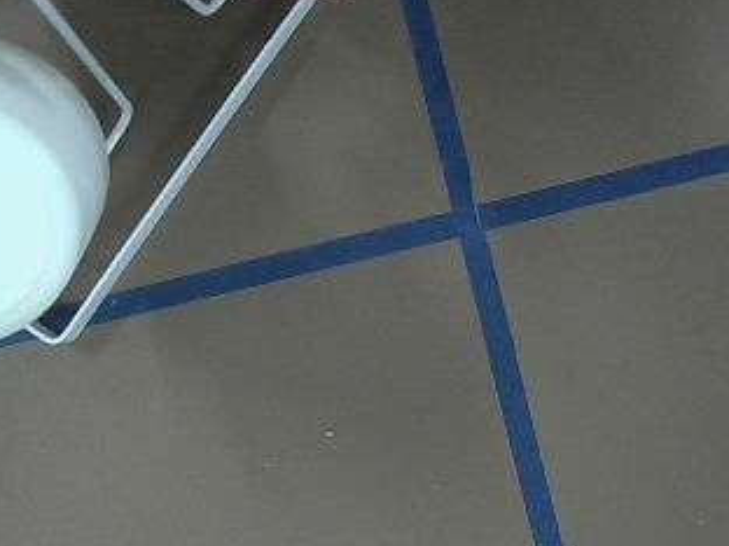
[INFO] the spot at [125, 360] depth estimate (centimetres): 39.7
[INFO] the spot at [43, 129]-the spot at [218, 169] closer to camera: spot at [43, 129]
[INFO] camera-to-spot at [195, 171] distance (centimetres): 39.8
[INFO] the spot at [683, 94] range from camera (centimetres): 39.2
